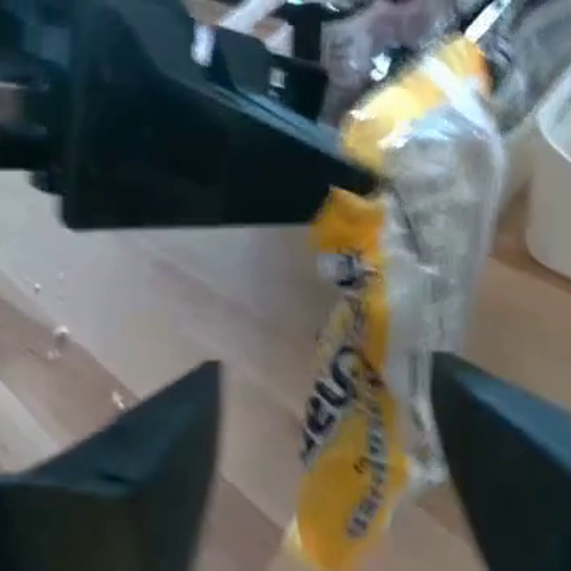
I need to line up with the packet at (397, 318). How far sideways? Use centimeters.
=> right by 1.6
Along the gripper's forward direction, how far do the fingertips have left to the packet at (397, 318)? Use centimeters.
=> 1.0
